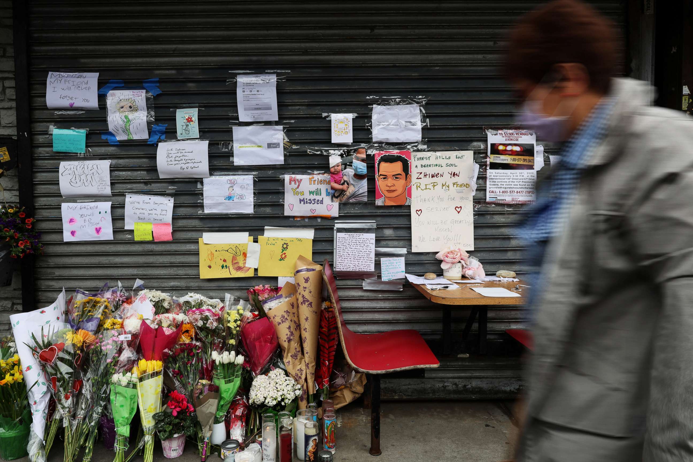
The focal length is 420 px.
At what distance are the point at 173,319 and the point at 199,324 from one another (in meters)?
0.22

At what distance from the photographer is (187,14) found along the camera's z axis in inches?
161

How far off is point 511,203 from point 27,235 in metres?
4.65

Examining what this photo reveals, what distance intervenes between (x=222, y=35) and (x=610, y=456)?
4319 mm

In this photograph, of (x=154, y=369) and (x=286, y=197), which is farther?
(x=286, y=197)

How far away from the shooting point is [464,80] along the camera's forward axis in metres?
4.14

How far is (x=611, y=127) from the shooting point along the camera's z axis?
3.49 feet

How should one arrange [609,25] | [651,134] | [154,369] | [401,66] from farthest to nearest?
[401,66] > [154,369] > [609,25] > [651,134]

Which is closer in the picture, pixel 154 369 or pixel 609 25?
pixel 609 25

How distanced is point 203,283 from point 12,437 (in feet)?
6.01

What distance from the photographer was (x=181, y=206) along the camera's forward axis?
418 cm

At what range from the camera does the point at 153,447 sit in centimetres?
333

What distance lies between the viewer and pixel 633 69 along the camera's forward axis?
415 centimetres

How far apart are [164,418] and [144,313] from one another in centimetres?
91

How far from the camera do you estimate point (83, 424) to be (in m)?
3.19

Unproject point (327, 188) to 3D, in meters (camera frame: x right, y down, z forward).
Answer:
(-0.18, -0.42, 4.13)

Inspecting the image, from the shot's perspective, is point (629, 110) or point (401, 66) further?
point (401, 66)

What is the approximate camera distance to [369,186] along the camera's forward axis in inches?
163

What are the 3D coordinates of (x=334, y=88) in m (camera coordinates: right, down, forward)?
(-0.11, -1.39, 4.12)

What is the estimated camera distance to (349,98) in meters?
4.13

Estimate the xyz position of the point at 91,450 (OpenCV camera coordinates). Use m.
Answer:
(-1.91, 1.64, 3.16)

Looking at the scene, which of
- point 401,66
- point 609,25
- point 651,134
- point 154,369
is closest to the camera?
point 651,134

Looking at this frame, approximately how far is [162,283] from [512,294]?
326 centimetres
